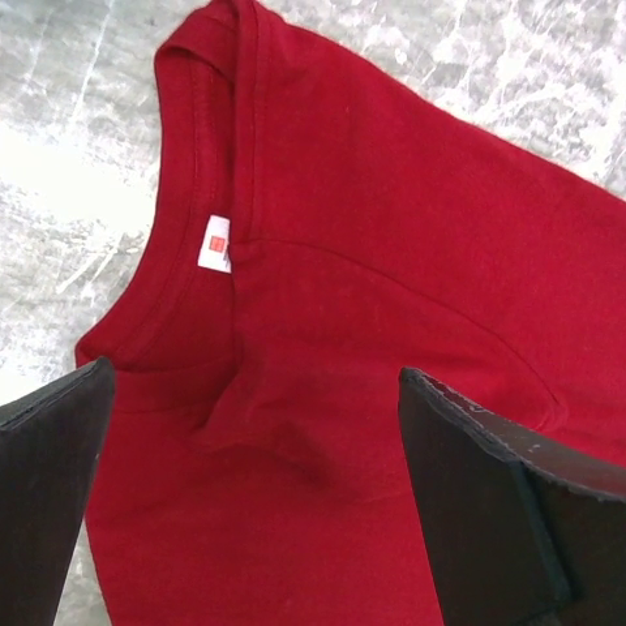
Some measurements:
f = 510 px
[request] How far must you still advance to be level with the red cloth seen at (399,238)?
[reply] around 125 millimetres
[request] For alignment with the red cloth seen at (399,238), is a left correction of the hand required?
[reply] no
